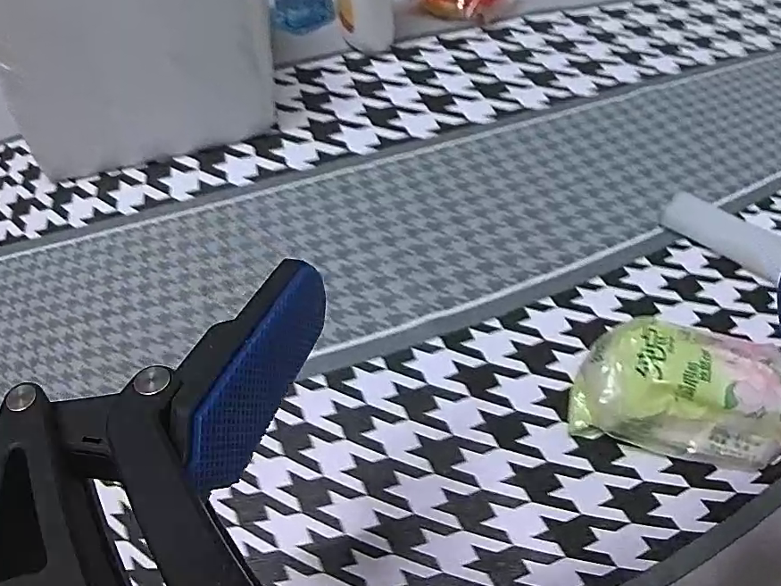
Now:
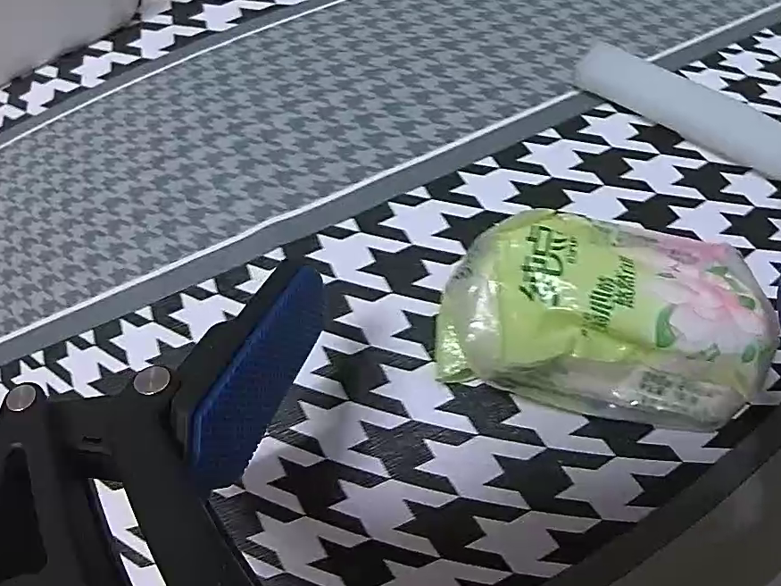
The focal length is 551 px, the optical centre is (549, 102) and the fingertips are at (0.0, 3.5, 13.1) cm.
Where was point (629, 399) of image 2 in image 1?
[702, 447]
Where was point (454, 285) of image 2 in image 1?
[589, 366]
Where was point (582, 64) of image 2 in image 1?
[666, 208]
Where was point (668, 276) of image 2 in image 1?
[732, 363]
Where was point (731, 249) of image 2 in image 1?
[774, 348]
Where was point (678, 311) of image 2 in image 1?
[739, 385]
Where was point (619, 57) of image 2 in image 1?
[694, 203]
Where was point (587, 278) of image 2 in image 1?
[680, 362]
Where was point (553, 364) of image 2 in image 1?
[654, 420]
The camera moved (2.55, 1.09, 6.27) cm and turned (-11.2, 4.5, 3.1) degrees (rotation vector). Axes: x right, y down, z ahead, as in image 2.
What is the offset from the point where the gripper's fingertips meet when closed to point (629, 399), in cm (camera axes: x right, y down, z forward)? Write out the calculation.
Match in image 1: (702, 447)
Lens distortion: too large to triangulate
Depth by eye ≈ 11.5 cm
Right of the camera ≈ 1.9 cm
Down from the camera ≈ 7.0 cm
From the fingertips = (right, down, depth) − fingertips = (1.9, 7.0, 11.5) − (0.0, 3.5, 13.1) = (1.9, 3.5, -1.6) cm
Between the fingers? no
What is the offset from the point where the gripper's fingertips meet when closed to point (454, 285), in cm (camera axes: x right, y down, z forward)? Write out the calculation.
Match in image 1: (589, 366)
Lens distortion: too large to triangulate
Depth by eye ≈ 12.2 cm
Right of the camera ≈ -2.2 cm
Down from the camera ≈ 4.3 cm
From the fingertips = (right, down, depth) − fingertips = (-2.2, 4.3, 12.2) − (0.0, 3.5, 13.1) = (-2.2, 0.8, -0.9) cm
Between the fingers? maybe
